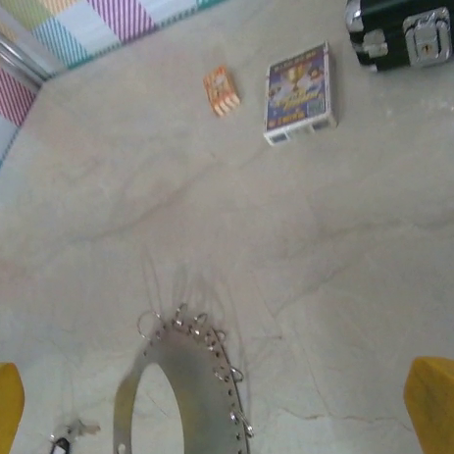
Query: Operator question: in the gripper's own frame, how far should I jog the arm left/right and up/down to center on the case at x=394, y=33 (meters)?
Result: 0.131 m right / 0.082 m up
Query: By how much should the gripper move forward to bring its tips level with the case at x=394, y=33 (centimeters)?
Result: 23.9 cm
